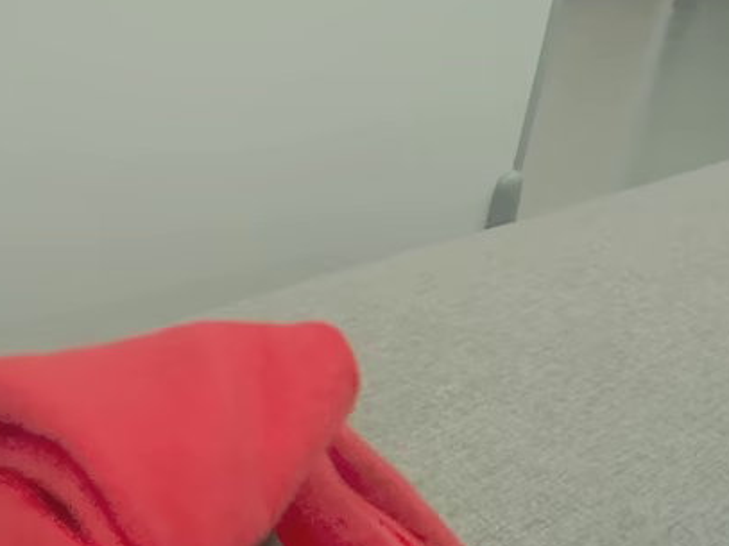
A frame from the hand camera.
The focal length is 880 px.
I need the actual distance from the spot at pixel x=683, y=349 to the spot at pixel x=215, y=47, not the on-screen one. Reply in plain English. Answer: I'd say 444mm.
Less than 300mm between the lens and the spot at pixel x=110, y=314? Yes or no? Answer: no
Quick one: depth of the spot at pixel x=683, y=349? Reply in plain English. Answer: The spot at pixel x=683, y=349 sits about 454mm away.
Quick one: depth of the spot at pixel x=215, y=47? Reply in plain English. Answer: 734mm, roughly.
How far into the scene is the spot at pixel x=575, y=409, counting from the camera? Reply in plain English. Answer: That's 396mm.
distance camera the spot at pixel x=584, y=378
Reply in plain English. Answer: That's 419mm.
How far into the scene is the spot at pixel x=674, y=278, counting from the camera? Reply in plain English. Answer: Approximately 525mm.
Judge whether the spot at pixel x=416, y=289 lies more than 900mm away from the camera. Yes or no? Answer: no
